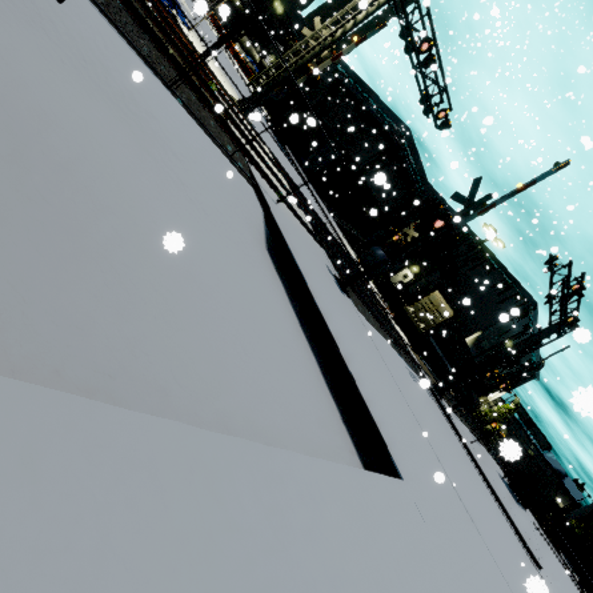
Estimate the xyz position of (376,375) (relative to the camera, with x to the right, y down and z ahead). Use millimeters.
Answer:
(1734, 1704, 9719)

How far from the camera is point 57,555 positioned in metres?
1.39

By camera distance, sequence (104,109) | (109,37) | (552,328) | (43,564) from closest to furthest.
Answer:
1. (43,564)
2. (104,109)
3. (109,37)
4. (552,328)

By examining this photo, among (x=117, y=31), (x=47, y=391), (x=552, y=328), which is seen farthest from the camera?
(x=552, y=328)

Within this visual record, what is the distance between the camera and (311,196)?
35.6m

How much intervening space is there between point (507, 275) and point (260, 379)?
63622 mm

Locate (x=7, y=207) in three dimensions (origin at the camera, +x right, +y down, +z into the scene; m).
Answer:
(-1.92, -0.59, 2.67)

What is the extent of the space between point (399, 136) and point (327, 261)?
3194 cm

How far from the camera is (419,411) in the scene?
15863 mm

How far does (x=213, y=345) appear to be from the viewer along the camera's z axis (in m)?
4.35

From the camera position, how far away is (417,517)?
5921 millimetres

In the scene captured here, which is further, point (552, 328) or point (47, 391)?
point (552, 328)

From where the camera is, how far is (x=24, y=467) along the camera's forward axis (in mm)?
1427

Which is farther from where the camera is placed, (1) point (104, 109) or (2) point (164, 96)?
(2) point (164, 96)

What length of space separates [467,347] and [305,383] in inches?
1511

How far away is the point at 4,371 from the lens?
81.2 inches

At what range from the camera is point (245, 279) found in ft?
21.7

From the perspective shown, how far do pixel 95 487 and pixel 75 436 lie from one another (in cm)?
21

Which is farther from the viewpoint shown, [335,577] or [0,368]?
[335,577]

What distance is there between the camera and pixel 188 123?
7.66 meters

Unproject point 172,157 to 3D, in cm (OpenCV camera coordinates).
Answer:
(-191, -214, 631)

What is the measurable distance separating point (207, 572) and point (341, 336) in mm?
6742

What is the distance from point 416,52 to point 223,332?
1897 cm
